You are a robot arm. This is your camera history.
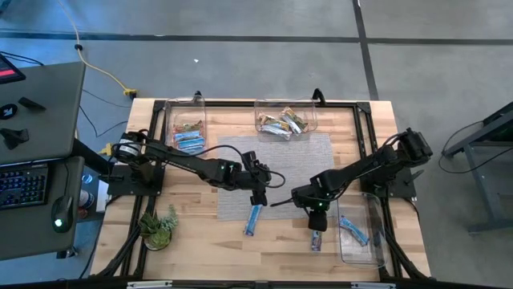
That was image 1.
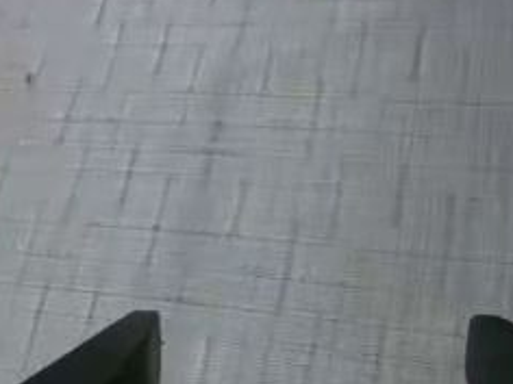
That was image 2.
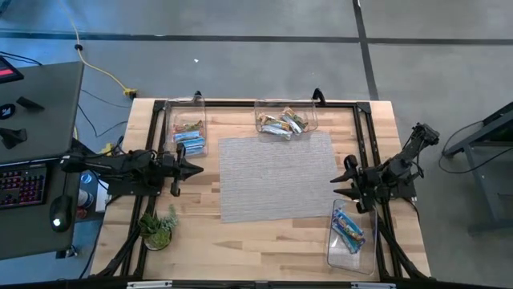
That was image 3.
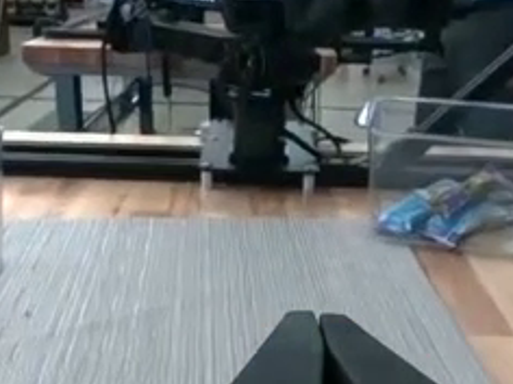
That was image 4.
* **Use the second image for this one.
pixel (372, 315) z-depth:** 217 mm
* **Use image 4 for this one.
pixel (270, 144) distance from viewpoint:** 751 mm
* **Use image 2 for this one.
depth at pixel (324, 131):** 247 mm
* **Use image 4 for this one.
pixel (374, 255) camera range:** 575 mm
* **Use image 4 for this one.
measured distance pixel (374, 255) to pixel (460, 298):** 91 mm
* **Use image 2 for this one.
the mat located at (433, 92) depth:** 243 mm
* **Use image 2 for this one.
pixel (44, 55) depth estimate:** 293 mm
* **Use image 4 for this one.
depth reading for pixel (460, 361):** 424 mm
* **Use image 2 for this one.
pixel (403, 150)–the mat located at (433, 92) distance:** 24 mm
